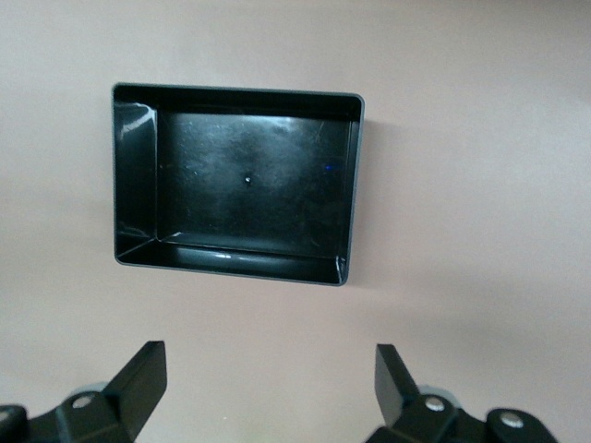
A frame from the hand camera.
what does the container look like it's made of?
shiny plastic
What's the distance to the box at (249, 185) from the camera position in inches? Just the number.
21.2
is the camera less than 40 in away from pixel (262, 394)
Yes.
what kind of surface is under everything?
plain, pale beige surface
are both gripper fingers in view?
yes, both are visible
